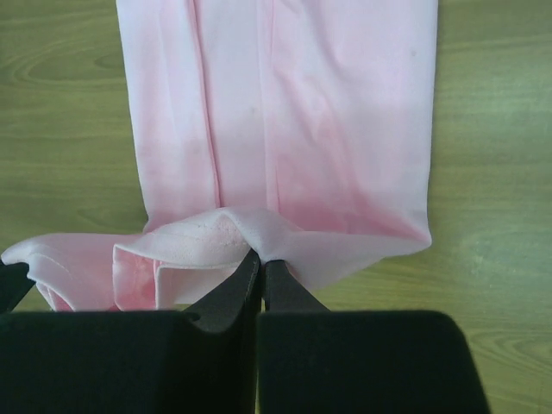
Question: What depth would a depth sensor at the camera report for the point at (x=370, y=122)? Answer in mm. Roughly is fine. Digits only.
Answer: 233

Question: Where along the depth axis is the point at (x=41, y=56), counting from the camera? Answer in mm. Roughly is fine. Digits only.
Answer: 334

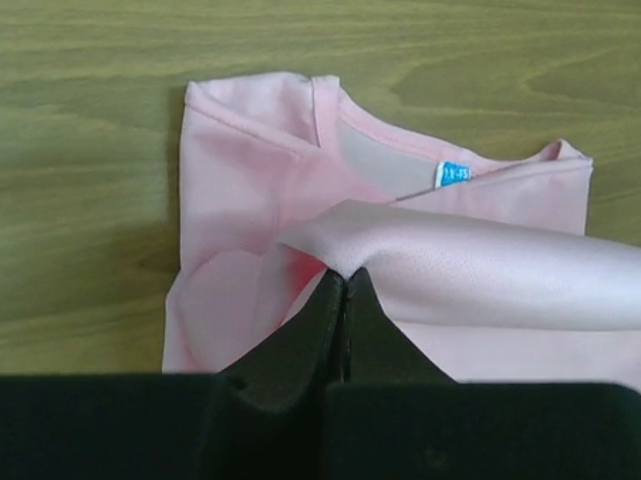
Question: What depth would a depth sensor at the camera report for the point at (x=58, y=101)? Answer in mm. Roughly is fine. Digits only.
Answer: 226

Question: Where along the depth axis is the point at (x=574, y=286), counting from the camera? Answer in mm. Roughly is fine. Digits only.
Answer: 187

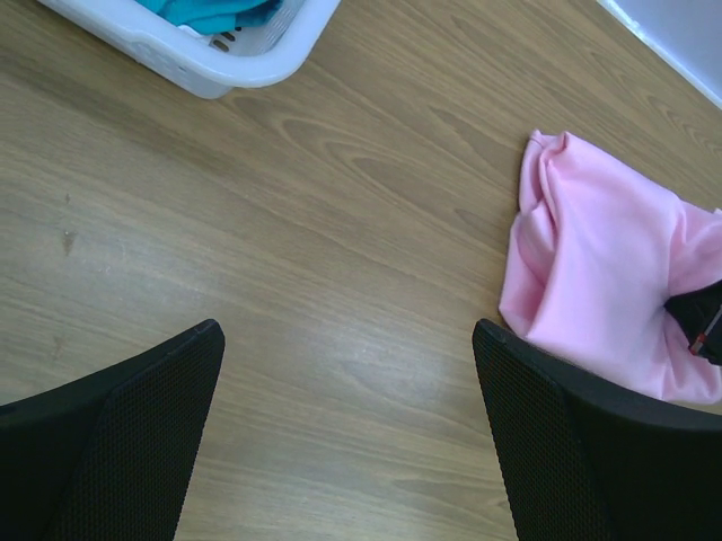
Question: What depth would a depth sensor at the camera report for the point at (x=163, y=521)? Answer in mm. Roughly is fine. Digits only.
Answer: 107

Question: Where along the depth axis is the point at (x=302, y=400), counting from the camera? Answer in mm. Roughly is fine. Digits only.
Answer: 294

